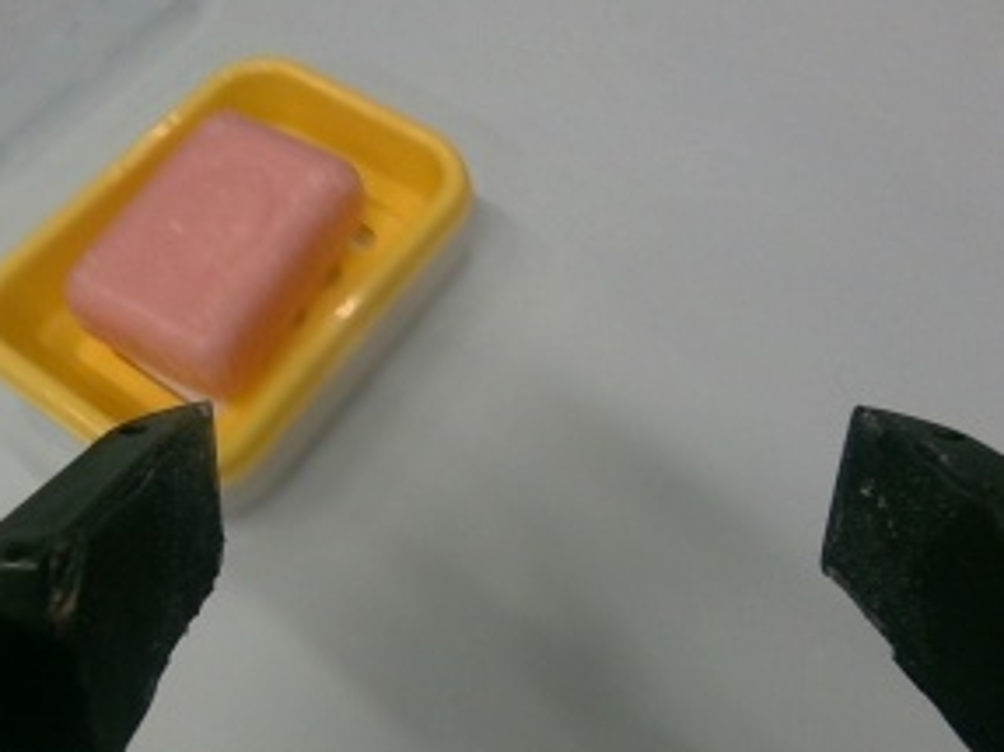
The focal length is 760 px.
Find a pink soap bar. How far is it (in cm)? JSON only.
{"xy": [208, 264], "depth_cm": 19.8}
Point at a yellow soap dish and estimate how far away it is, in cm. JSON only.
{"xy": [407, 246], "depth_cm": 20.8}
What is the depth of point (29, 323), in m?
0.211
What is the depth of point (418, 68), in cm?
28.9
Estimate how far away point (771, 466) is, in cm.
22.0
